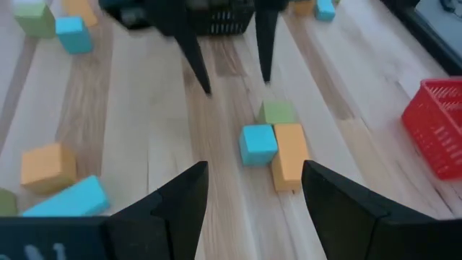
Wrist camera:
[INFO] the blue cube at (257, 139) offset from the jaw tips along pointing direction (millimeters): 112
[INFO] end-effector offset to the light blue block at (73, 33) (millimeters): 205 to the left / 70 up / 205 forward
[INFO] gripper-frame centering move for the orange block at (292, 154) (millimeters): 44 to the right / 42 down
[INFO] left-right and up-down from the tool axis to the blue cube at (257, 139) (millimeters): 11 to the right / 30 down
